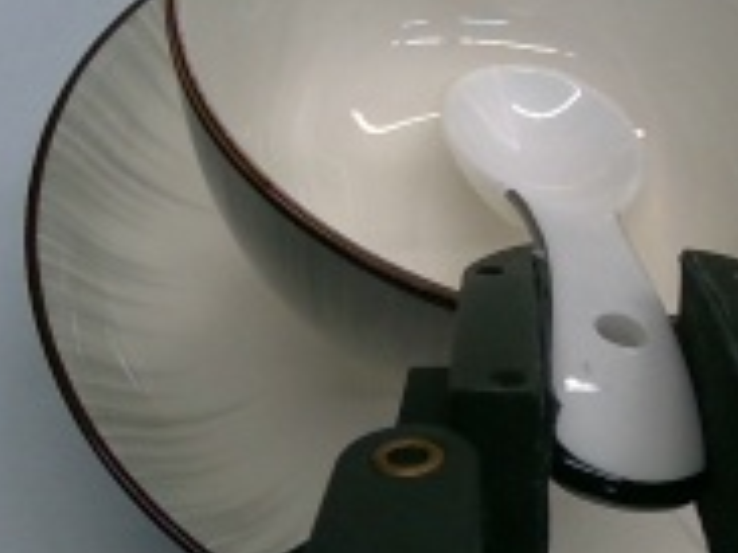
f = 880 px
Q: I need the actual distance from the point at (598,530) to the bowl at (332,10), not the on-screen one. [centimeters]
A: 11.1 centimeters.
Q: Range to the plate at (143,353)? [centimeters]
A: 16.5 centimeters.
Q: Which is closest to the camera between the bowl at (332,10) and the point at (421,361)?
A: The point at (421,361).
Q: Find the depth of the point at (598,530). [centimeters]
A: 15.8 centimeters.
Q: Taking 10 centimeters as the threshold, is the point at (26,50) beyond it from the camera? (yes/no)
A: Yes.
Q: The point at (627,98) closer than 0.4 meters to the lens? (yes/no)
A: Yes.
